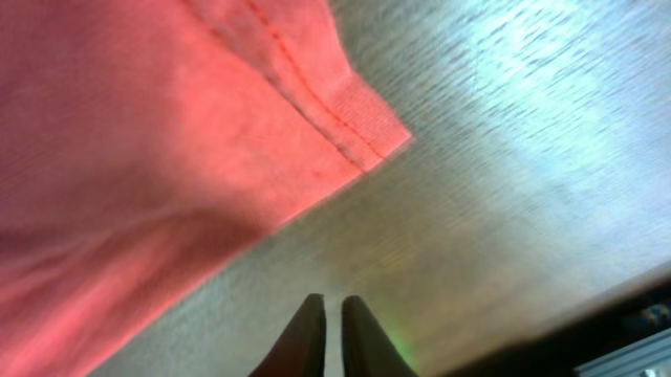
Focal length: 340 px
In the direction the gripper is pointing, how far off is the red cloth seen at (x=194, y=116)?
Around 0.012 meters.
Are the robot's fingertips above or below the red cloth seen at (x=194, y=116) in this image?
Below.
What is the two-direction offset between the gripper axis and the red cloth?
Left 0.034 meters and up 0.052 meters.
